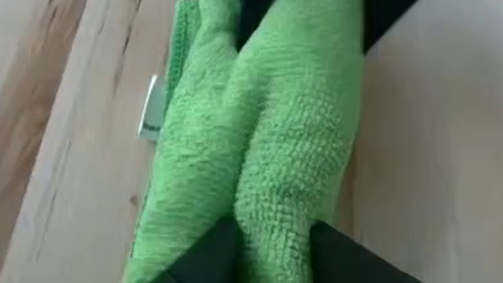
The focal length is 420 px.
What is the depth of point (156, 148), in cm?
12.2
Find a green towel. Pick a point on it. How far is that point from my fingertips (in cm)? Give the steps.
Where the fingertips would meet: pixel (278, 241), depth ≈ 11.0 cm
Green towel: pixel (260, 115), depth ≈ 11.4 cm
Ahead = object depth - fingertip depth = 11.4 - 11.0 = 0.4 cm
Right of the fingertips ≈ -0.5 cm
Down from the fingertips ≈ -3.4 cm
Distance = √(ahead² + right² + down²) = √(0.4² + (-0.5)² + (-3.4)²) = 3.5 cm
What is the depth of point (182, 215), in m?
0.104
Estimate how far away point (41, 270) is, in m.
0.106
